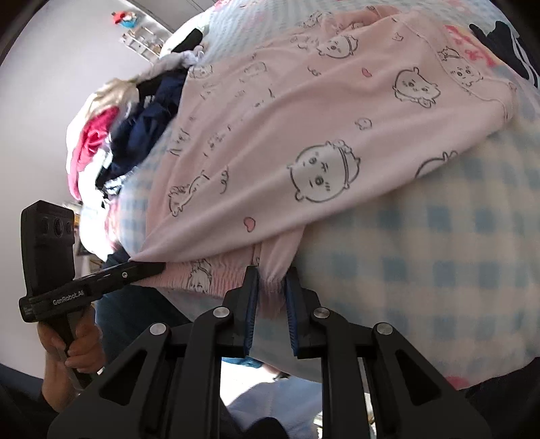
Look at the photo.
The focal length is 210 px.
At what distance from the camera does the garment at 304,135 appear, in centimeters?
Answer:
12.4 cm.
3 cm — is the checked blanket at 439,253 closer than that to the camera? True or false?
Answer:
False.
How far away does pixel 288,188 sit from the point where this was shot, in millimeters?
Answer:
116 mm.
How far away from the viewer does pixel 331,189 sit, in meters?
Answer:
0.107 m.
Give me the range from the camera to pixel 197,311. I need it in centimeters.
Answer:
16.9 cm.
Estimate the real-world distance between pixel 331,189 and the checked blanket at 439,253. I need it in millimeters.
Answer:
68 mm.
